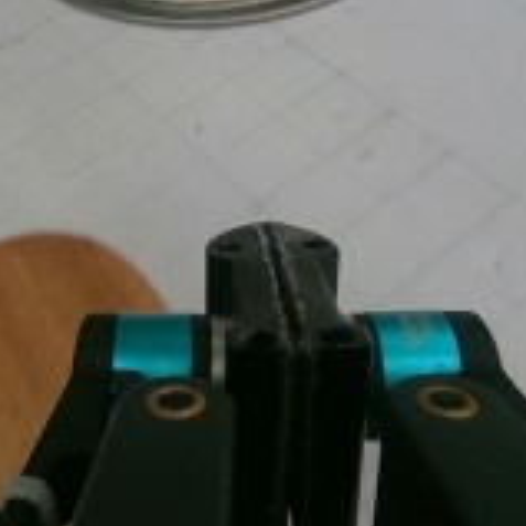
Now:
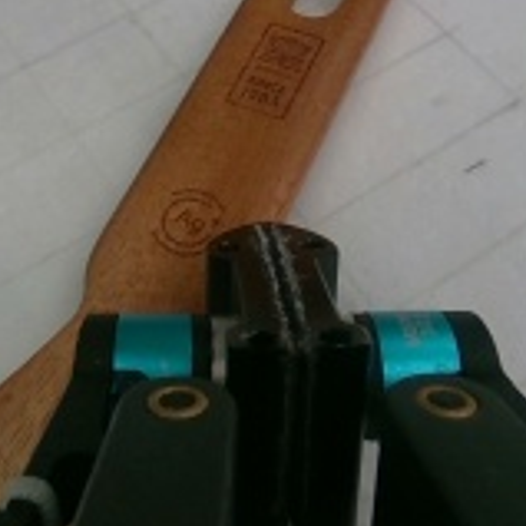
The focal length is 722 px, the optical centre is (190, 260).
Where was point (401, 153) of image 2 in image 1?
[316, 152]
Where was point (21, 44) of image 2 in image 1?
[47, 110]
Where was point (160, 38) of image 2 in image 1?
[144, 96]
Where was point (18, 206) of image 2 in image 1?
[57, 212]
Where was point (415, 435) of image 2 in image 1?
on the gripper
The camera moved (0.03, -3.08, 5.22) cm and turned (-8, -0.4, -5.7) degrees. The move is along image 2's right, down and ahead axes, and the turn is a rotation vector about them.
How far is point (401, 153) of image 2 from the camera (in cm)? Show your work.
Same point in image 1: (316, 152)
Lens distortion: small
With the camera's turn undone = (316, 152) rotated by (8, 0.4, 5.7) degrees = (341, 60)
Parallax in y = 60 - 153 = -93 px
Pixels from centre = 60 - 260 = -200 px
Depth = (focal length × move down - pixels from centre × move ahead) / parallax = (722 × (-3.08) - (-200) × 5.22) / (-93) = (-2223.76 - (-1044)) / (-93) = -1179.76 / (-93) = 12.7 cm
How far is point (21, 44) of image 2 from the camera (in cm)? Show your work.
Same point in image 1: (47, 110)
Lens distortion: small
With the camera's turn undone = (47, 110) rotated by (8, 0.4, 5.7) degrees = (68, -13)
Parallax in y = -13 - 44 = -57 px
Pixels from centre = -13 - 260 = -273 px
Depth = (focal length × move down - pixels from centre × move ahead) / parallax = (722 × (-3.08) - (-273) × 5.22) / (-57) = (-2223.76 - (-1425.06)) / (-57) = -798.7 / (-57) = 14.0 cm
